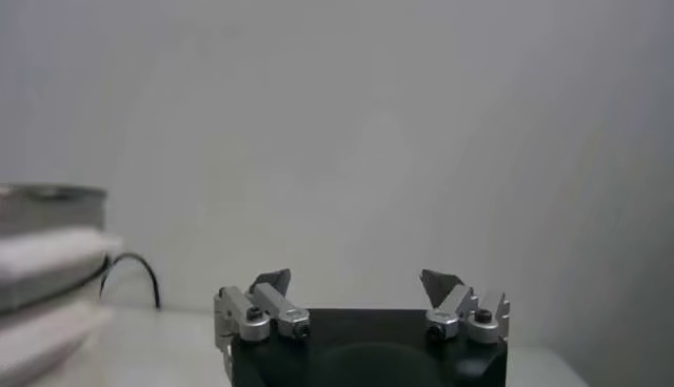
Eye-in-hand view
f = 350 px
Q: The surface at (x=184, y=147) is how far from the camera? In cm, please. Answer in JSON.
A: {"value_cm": 56.5}
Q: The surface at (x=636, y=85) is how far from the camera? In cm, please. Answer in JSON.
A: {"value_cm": 45.7}
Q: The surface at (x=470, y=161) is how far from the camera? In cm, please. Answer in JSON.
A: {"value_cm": 49.9}
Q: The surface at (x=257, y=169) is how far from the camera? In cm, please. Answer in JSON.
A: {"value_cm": 54.9}
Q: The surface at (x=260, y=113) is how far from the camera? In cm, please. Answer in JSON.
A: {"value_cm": 54.1}
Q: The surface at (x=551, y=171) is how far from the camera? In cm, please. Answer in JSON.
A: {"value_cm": 48.4}
